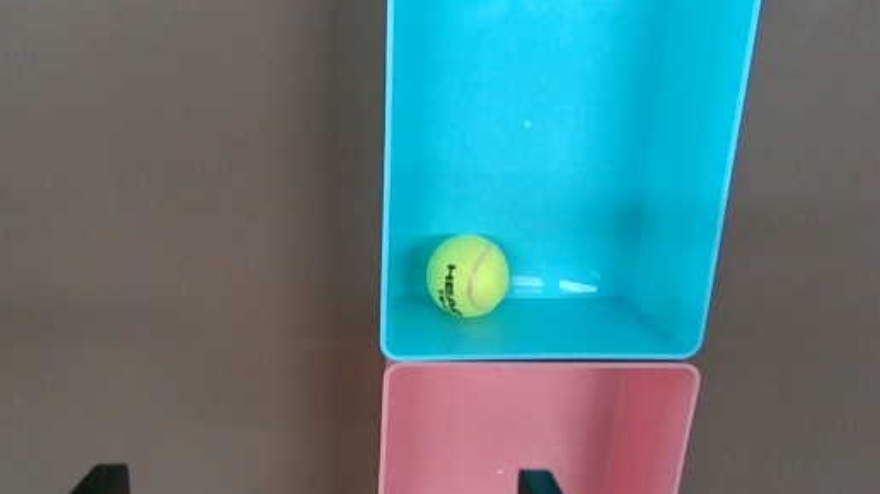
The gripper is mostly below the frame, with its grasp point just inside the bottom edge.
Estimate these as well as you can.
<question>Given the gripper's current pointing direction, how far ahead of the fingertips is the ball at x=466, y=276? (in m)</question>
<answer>0.365 m</answer>
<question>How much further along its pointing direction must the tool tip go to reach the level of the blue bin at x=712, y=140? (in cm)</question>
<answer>31.4 cm</answer>
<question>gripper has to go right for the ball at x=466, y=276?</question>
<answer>yes</answer>
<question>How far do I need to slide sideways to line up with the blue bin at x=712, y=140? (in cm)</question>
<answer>right: 25.5 cm</answer>
